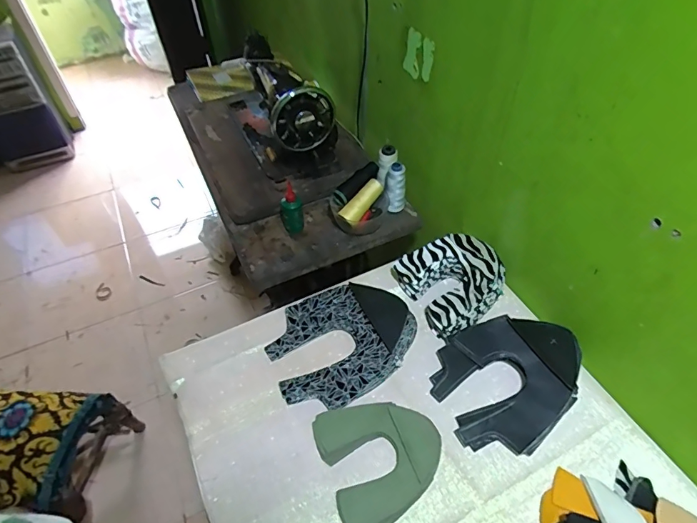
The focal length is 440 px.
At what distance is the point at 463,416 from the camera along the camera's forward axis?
0.660 meters

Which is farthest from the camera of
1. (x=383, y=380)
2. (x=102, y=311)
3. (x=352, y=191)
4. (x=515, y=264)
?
(x=102, y=311)

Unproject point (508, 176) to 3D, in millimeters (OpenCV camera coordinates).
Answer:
(262, -140, 719)

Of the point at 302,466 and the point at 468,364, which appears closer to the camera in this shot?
the point at 302,466

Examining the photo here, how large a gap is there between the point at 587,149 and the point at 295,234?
559 millimetres

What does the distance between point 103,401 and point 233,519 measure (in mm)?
728

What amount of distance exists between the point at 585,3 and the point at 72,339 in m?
1.776

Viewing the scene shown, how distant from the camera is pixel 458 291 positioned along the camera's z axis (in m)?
0.747

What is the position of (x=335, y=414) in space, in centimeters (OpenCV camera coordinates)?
(-2.0, 22.9, 65.4)

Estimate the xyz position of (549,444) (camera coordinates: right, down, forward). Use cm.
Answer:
(29.1, 26.4, 63.3)

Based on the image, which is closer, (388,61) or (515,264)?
(515,264)

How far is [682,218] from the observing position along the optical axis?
1.580 feet

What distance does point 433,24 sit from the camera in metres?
0.751

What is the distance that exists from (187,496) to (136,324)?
26.11 inches

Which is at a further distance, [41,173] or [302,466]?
[41,173]

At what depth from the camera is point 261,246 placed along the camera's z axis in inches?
35.69

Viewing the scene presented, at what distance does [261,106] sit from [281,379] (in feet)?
2.526

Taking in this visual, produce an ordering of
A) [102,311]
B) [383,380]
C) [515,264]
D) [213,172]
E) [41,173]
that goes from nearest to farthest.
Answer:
[383,380], [515,264], [213,172], [102,311], [41,173]

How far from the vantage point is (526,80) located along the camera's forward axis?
0.614 m

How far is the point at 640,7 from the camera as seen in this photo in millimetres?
447

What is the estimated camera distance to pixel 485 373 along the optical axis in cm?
69.5

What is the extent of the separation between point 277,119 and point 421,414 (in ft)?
1.974

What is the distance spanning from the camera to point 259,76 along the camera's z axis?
1023 mm
